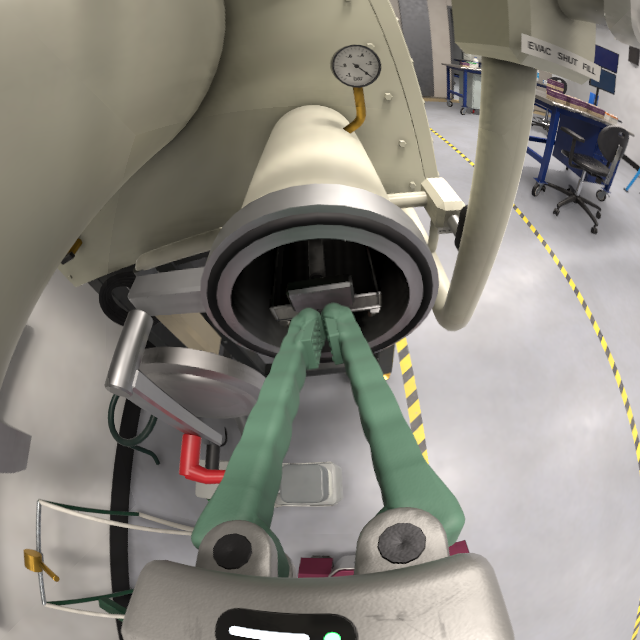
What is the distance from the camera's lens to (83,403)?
0.843 metres

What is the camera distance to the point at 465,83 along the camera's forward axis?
2.636 meters

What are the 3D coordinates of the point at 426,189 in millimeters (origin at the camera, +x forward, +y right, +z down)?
(236, 106, -130)

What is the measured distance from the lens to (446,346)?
1.121 m

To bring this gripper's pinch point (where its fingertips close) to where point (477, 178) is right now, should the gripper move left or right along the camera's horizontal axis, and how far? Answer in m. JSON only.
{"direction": "right", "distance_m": 0.090}

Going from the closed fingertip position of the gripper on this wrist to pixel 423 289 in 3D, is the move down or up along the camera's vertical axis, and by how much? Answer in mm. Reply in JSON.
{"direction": "up", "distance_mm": 21}

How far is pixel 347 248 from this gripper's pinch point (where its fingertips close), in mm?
95

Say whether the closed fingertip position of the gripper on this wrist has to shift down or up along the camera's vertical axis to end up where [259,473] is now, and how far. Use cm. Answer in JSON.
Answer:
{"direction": "down", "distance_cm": 3.9}

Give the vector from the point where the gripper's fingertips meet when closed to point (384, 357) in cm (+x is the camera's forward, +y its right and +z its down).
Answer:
(74.0, 21.9, 12.5)

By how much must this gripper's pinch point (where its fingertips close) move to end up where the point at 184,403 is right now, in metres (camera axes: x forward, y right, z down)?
(0.042, -0.123, 0.071)

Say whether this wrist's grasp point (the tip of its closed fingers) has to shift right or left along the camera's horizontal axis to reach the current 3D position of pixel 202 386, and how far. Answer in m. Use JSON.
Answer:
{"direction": "left", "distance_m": 0.094}

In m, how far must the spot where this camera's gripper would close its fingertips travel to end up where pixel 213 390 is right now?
0.106

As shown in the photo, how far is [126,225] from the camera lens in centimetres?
41.3

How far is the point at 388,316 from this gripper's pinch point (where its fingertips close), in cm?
4.9

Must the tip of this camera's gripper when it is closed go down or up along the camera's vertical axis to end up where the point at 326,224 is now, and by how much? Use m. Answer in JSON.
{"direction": "up", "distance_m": 0.044}

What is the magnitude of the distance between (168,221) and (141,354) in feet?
1.277

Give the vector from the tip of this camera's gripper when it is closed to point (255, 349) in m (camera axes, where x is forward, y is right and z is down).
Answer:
(0.022, -0.049, 0.018)

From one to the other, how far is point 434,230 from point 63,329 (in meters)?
1.333

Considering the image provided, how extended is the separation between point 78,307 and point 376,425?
1380mm

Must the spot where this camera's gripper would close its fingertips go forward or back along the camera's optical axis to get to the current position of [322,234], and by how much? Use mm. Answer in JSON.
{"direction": "back", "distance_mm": 56}
